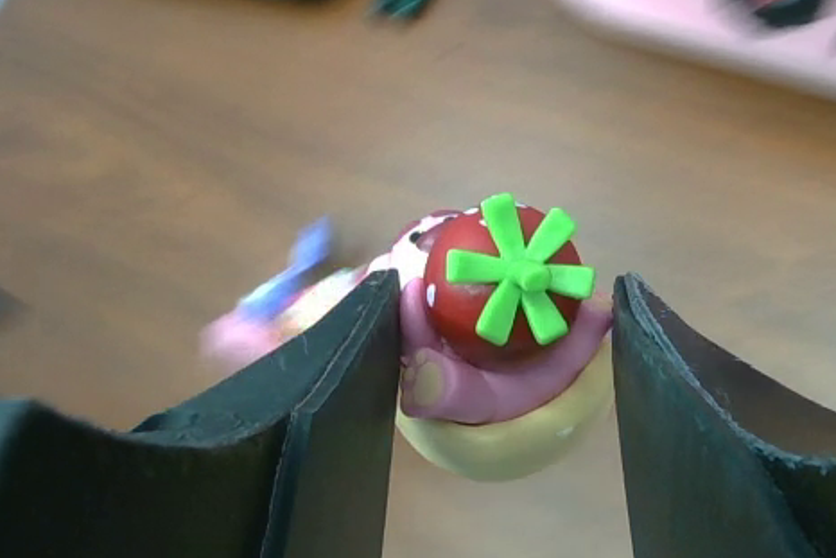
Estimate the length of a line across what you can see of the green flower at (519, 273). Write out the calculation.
Physical size ≈ 2.8 cm
Opposite edges: (479, 335), (562, 210)
Size in pixels = √((562 - 479)² + (335 - 210)²) = 150 px
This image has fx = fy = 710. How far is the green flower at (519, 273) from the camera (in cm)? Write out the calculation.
Depth = focal length × physical size / size in pixels = 710 × 2.8 / 150 = 13.3 cm
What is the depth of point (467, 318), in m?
0.126
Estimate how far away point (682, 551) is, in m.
0.082
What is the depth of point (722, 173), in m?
0.366
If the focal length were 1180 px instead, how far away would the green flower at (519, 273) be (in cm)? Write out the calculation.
Depth = focal length × physical size / size in pixels = 1180 × 2.8 / 150 = 22.0 cm
